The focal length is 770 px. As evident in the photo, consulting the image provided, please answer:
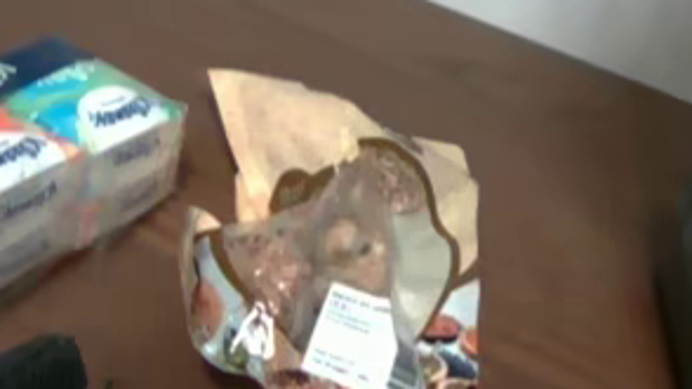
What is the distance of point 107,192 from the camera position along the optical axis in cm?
31.5

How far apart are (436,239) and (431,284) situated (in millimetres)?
34

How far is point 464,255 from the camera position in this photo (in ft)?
1.206

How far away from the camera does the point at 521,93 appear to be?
533 mm

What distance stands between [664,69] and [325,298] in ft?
1.352

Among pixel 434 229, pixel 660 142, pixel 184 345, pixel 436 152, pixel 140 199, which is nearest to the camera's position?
pixel 184 345

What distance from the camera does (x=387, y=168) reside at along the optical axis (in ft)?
1.194

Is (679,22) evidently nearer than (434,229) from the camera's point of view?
No

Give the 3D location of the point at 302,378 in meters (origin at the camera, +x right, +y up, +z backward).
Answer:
(-0.014, -0.063, -0.281)

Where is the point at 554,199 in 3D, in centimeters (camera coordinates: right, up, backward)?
(12.3, -0.3, -44.1)

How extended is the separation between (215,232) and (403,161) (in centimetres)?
10.6

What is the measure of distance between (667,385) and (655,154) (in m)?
0.213

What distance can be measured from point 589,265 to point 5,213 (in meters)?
0.276

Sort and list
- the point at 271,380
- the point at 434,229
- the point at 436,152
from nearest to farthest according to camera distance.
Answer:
1. the point at 271,380
2. the point at 434,229
3. the point at 436,152

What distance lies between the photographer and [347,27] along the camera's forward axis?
1.772 ft

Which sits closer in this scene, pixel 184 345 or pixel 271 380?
pixel 271 380

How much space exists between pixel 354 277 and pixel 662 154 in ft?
0.988

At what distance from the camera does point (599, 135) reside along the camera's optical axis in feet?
1.680

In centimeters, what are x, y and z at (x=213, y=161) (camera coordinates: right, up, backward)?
(-6.4, 1.7, -39.3)

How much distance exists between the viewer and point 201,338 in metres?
0.279

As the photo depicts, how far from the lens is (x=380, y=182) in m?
0.359

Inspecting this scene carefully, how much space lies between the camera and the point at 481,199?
42.3 cm
